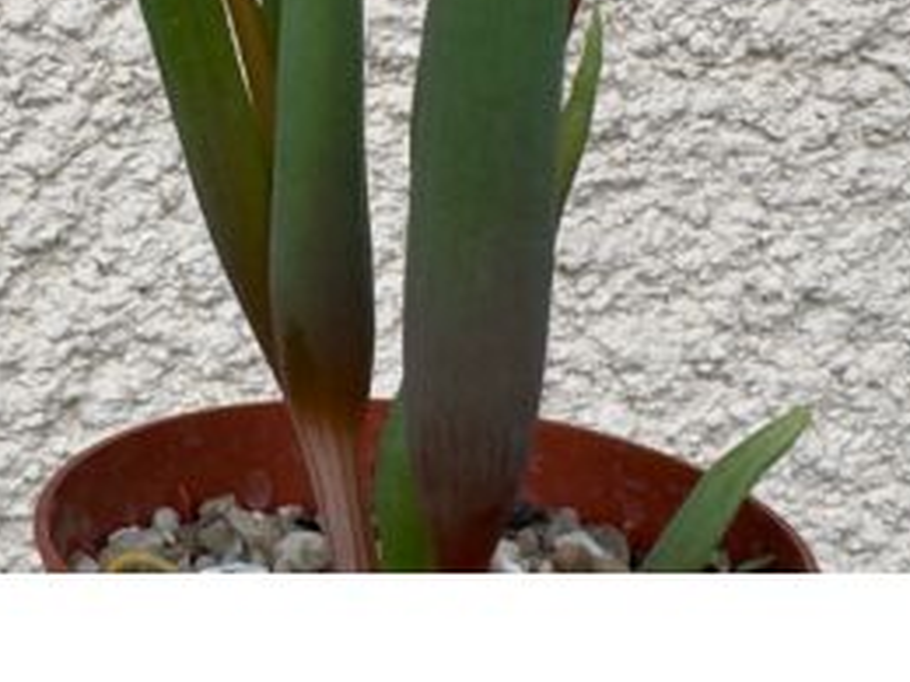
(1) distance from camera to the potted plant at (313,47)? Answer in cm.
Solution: about 40.8 centimeters
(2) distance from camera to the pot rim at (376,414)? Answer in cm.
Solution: about 49.3 centimeters
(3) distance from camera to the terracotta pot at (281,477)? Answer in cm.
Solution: about 49.7 centimeters
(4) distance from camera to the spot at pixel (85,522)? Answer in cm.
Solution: about 47.1 centimeters
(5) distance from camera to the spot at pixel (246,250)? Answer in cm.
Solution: about 43.4 centimeters
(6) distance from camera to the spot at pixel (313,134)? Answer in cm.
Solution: about 40.9 centimeters
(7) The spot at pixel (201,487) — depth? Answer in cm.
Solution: about 48.9 centimeters
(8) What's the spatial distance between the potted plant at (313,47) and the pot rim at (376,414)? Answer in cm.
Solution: about 10.4 centimeters
